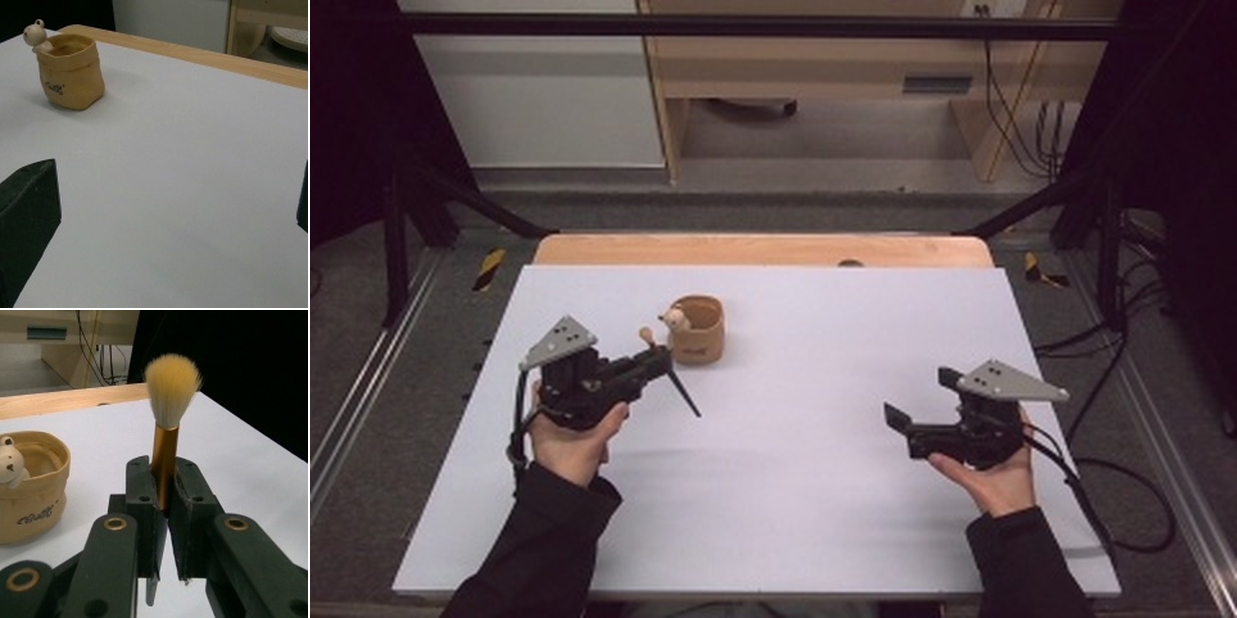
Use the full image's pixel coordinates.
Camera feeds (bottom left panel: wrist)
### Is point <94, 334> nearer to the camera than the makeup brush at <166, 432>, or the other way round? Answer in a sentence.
Measured from the camera, the closer of the makeup brush at <166, 432> and point <94, 334> is the makeup brush at <166, 432>.

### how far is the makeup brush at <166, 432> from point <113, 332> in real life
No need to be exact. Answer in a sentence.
Taking depth into account, point <113, 332> and the makeup brush at <166, 432> are 70 in apart.

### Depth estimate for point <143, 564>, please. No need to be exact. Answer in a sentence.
The depth of point <143, 564> is 3 in.

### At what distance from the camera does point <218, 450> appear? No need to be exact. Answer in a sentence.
Looking through the camera, point <218, 450> is about 19 in away.

